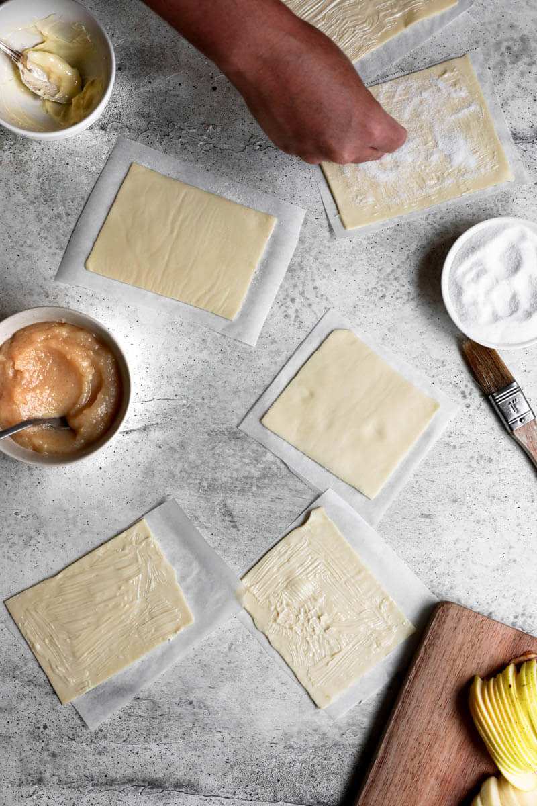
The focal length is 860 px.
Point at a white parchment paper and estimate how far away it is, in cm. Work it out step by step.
Location: (207, 183)
Edge pixels: (81, 212), (284, 273)
Span in pixels = sqrt((284 - 81)**2 + (273 - 212)**2) = 212 px
Physical span ~ 15.5 cm
Distance = focal length * physical span / span in pixels = 860 * 15.5 / 212 = 62.9 cm
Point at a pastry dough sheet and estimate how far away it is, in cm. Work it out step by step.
Location: (323, 608)
Edge pixels: (286, 536), (358, 676)
Span in pixels = sqrt((358 - 286)**2 + (676 - 536)**2) = 157 px
Physical span ~ 11.6 cm
Distance = focal length * physical span / span in pixels = 860 * 11.6 / 157 = 63.5 cm
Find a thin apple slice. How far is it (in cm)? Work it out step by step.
Location: (489, 727)
Edge pixels: (473, 678), (511, 774)
Span in pixels = sqrt((511 - 473)**2 + (774 - 678)**2) = 103 px
Physical span ~ 7.2 cm
Distance = focal length * physical span / span in pixels = 860 * 7.2 / 103 = 60.1 cm
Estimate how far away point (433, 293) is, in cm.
63.5
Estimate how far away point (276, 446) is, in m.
0.632
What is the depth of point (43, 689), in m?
0.628
